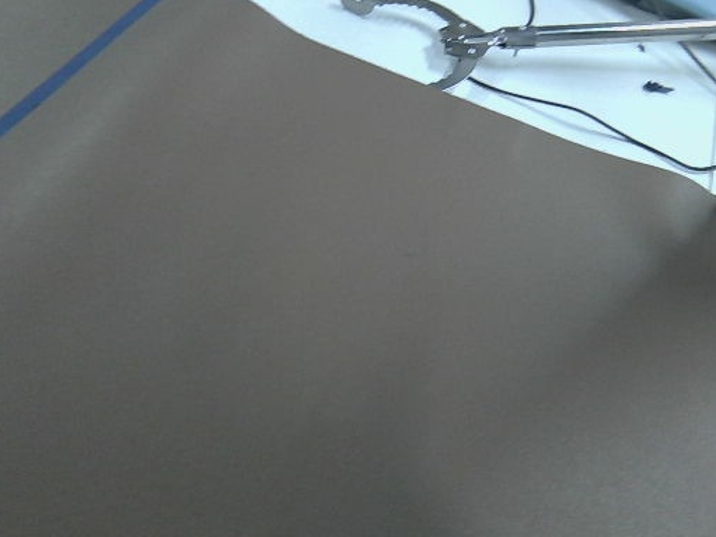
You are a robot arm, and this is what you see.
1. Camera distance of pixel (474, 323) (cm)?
30.0 centimeters
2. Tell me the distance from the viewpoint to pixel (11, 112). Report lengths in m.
0.336 meters
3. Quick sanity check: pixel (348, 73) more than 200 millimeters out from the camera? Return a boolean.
True
